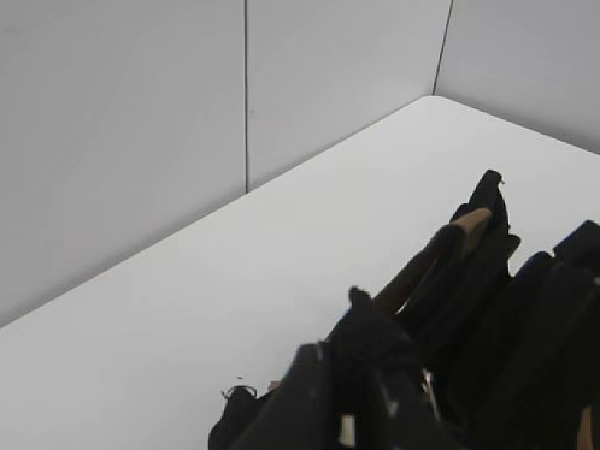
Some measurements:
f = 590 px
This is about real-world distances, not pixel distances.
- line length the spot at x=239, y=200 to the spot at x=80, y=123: 188 mm
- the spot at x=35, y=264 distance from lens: 462 mm
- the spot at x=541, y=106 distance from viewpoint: 781 mm
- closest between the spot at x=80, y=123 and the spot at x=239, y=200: the spot at x=80, y=123
